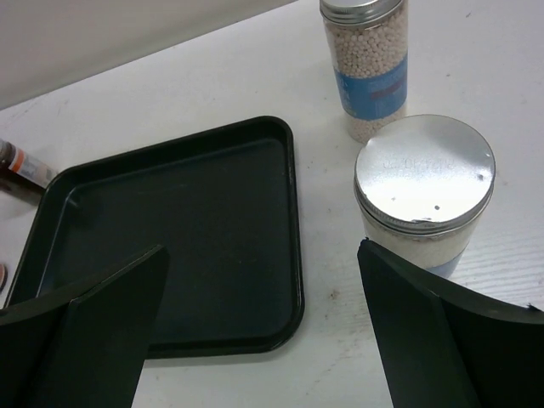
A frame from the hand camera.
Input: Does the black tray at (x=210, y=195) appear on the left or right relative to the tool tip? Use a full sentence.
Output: Relative to my fingers, the black tray is on my left.
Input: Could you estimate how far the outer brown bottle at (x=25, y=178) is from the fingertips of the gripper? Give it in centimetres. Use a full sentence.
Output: From the end effector fingertips to the outer brown bottle at (x=25, y=178) it is 43.0 cm.
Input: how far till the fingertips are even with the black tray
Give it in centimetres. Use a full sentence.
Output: Along where the gripper points, the separation between its tips and the black tray is 16.9 cm.
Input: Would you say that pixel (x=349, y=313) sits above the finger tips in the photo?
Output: No.
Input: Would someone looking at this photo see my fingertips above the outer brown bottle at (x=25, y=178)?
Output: No.
